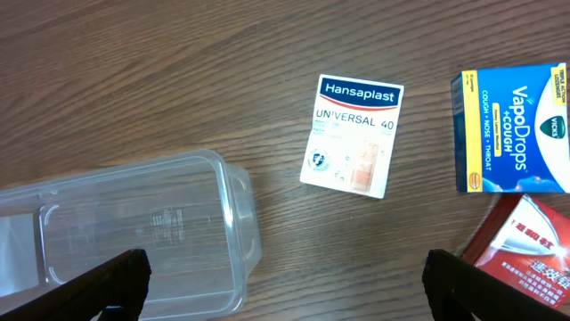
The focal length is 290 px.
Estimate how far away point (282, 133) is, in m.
0.322
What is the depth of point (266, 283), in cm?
31.7
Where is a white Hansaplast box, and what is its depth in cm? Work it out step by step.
Location: (351, 135)
Edges: (341, 190), (362, 80)
Apparent size = √((362 − 341)² + (190 − 80)²) = 112 px
Actual size ≈ 10.5 cm
Depth = focal length × actual size ÷ apparent size = 290 × 10.5 ÷ 112 = 27.2 cm
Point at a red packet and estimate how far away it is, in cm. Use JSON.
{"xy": [525, 254], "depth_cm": 24.3}
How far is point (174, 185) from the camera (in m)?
0.341
